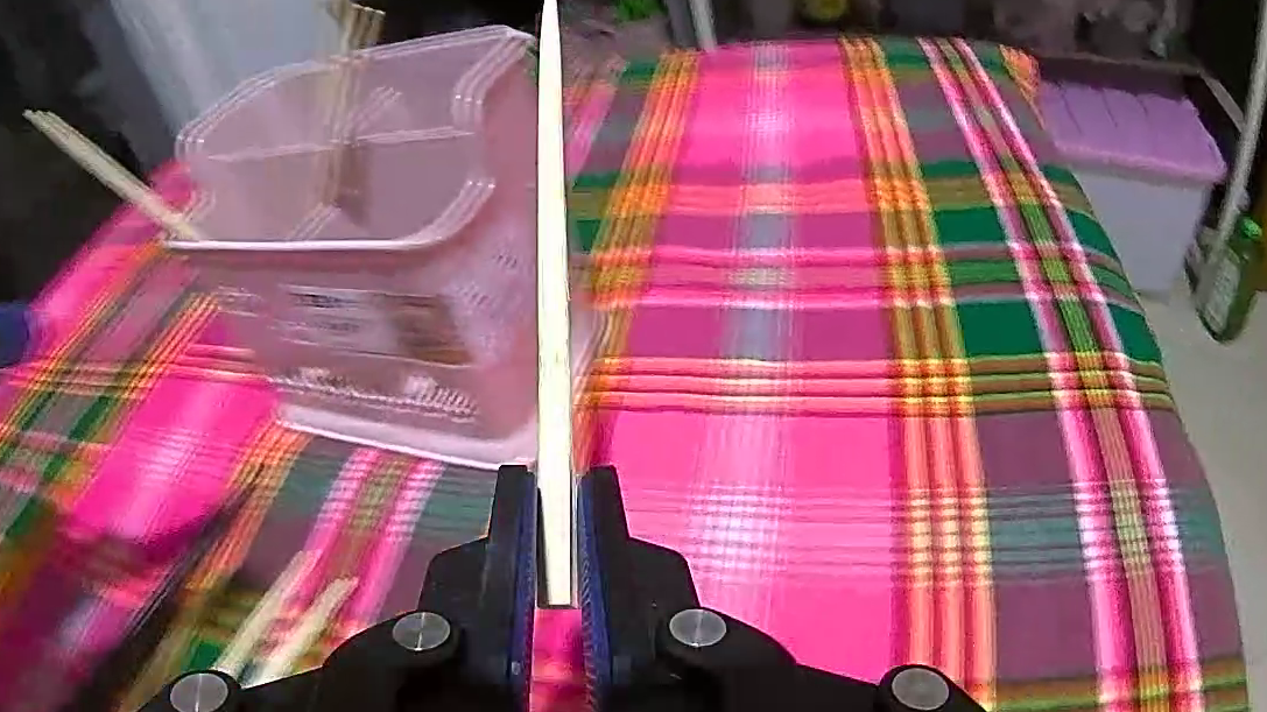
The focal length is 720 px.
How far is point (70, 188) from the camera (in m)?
2.52
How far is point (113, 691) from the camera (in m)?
0.23
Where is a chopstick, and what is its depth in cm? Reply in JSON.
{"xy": [142, 194], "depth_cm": 26.4}
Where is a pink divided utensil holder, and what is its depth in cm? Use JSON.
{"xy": [363, 209], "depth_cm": 27.2}
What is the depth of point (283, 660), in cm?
22.9
